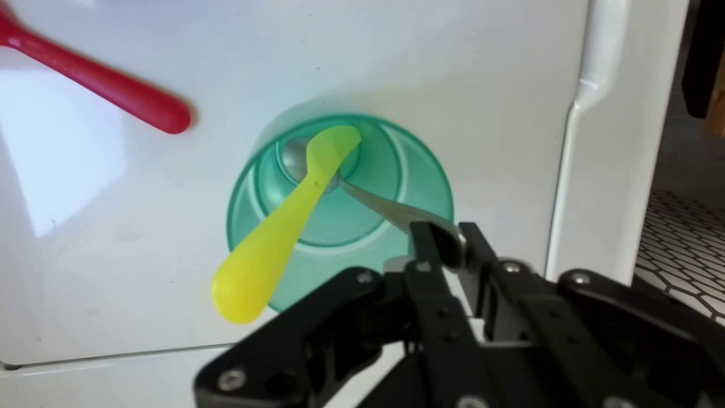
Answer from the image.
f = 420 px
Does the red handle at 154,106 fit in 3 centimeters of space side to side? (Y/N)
Y
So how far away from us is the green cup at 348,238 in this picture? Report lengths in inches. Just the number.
11.8
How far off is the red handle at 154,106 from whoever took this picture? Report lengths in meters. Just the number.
0.252
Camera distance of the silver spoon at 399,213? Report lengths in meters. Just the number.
0.183
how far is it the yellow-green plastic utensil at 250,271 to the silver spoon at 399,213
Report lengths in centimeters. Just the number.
7.1
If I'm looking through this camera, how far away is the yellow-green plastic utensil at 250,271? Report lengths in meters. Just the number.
0.140
